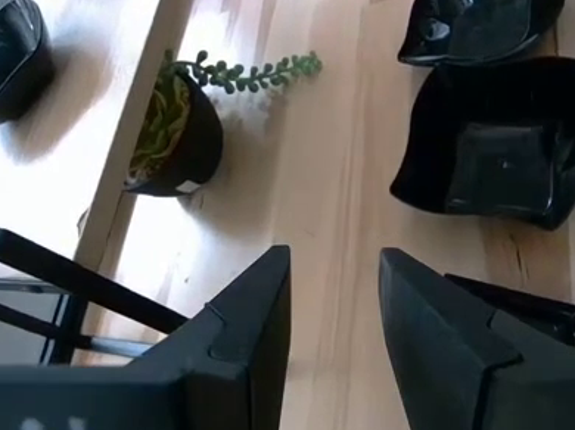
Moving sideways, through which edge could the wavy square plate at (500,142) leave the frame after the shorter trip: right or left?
Right

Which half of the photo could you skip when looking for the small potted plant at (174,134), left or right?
Right

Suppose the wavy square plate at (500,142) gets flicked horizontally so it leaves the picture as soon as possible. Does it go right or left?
Right

